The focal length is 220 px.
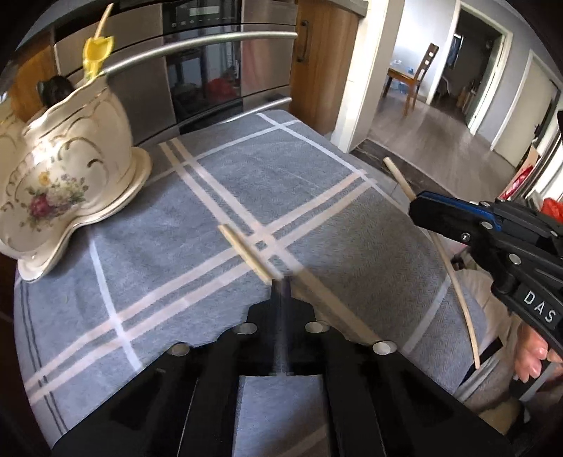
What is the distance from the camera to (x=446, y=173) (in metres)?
1.188

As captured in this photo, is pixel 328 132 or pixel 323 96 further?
pixel 328 132

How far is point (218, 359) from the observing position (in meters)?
0.063

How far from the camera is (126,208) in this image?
0.525ft

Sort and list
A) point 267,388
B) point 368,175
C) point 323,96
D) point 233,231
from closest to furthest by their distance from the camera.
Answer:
point 267,388
point 233,231
point 368,175
point 323,96

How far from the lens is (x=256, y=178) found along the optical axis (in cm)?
18.9

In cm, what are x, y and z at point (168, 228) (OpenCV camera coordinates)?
(-8.8, -0.3, 15.3)

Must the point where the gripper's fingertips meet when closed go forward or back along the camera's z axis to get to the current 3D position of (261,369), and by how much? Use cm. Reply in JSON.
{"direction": "back", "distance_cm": 6.4}

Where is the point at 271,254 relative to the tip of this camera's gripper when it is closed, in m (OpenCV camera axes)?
(-0.007, -0.020, 0.019)

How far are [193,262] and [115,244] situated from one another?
2.99 inches

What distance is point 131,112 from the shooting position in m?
0.290

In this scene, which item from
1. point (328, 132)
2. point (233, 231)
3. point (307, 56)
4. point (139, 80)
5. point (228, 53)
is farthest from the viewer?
point (328, 132)

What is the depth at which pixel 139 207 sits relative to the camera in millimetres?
163

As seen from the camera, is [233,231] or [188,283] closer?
[188,283]

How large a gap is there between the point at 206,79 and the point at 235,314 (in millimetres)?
483

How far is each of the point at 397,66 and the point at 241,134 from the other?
11.092 ft

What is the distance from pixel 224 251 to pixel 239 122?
0.183m

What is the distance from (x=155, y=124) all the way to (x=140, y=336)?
1.370 ft

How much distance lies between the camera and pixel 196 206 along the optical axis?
0.549 feet

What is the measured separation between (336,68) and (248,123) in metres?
0.755

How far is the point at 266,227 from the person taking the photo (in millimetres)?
161

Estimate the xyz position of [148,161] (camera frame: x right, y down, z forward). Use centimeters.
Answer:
(-12.3, -6.6, 16.5)

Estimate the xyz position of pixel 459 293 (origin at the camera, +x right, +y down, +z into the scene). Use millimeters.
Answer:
(122, 42, 108)

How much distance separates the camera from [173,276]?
133mm

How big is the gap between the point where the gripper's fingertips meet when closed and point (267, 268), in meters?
0.019

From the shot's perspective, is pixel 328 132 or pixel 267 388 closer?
pixel 267 388

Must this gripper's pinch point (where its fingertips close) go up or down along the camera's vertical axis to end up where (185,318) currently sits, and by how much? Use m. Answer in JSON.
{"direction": "down", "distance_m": 0.019}
